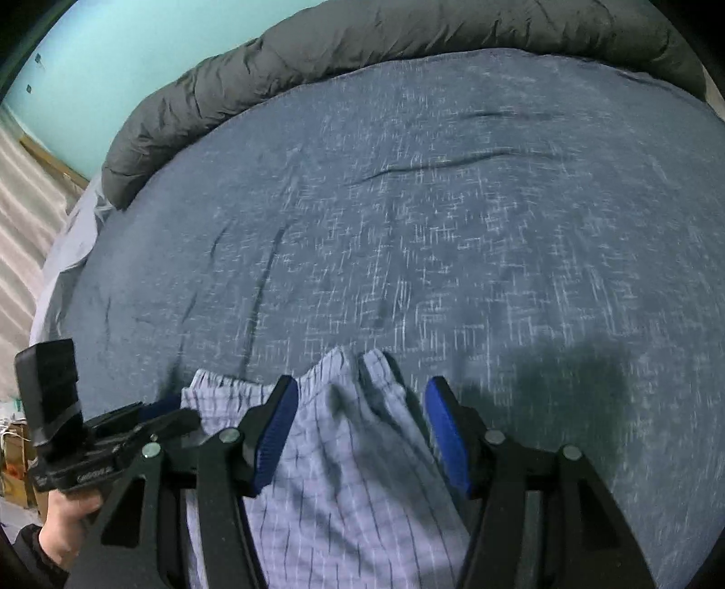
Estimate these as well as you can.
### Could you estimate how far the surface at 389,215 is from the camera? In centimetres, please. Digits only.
21.9

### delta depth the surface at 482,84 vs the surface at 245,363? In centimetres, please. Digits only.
4.5

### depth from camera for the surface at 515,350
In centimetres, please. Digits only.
14.6

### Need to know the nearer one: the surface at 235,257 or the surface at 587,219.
surface at 587,219

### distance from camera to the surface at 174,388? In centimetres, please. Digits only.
23.4

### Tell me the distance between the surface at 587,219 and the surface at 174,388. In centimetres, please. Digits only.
40.3

